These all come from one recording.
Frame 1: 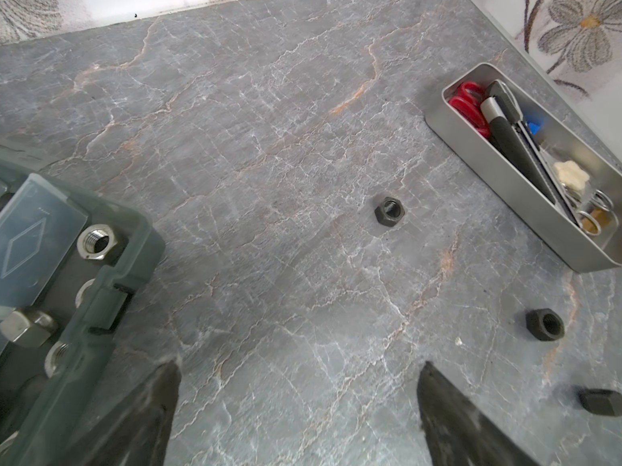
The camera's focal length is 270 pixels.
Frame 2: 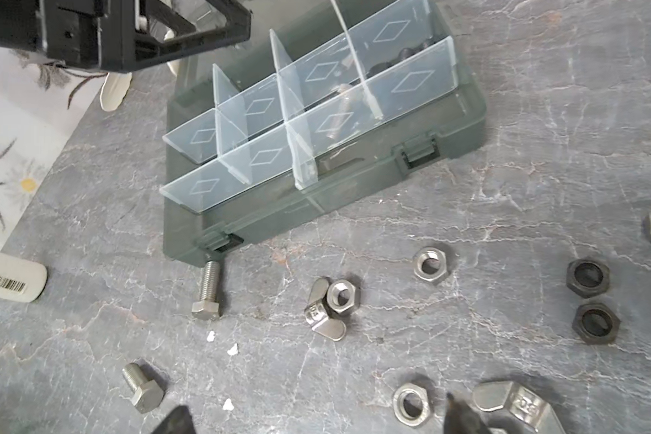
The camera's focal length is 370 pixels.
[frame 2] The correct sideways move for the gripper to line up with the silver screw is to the left.
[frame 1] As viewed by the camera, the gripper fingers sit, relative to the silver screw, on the right.
